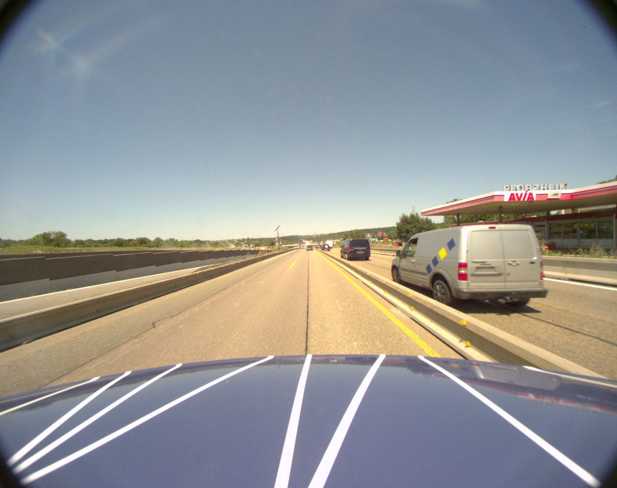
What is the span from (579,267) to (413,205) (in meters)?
66.5

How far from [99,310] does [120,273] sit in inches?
1857

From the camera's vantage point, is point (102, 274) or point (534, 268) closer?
point (534, 268)

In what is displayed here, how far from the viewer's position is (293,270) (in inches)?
539

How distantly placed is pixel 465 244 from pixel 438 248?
0.83 meters

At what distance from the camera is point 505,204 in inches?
774

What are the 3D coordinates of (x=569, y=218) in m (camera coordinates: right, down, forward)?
(29.67, -3.15, 24.71)

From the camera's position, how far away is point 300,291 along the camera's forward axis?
7483 mm

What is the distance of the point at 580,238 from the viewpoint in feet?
11.2

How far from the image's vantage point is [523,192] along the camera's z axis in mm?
17915

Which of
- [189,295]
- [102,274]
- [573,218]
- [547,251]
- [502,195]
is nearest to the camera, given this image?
[547,251]

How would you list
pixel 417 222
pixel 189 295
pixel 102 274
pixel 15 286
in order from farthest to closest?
pixel 417 222, pixel 102 274, pixel 15 286, pixel 189 295

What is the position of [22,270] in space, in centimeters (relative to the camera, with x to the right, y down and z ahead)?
(-3659, 301, 2761)

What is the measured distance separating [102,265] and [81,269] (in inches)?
139

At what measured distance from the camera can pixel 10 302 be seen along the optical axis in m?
22.5

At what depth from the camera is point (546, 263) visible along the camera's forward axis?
3.32 m

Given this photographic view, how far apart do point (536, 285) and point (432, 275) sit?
6.39ft

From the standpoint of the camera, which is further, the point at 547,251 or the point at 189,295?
the point at 189,295

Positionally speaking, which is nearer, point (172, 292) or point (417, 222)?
point (172, 292)

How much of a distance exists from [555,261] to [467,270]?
1116 mm

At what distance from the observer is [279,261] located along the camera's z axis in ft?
69.5

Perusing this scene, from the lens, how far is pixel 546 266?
10.9ft

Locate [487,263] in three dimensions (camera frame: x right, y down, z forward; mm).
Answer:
(2984, 287, 3646)
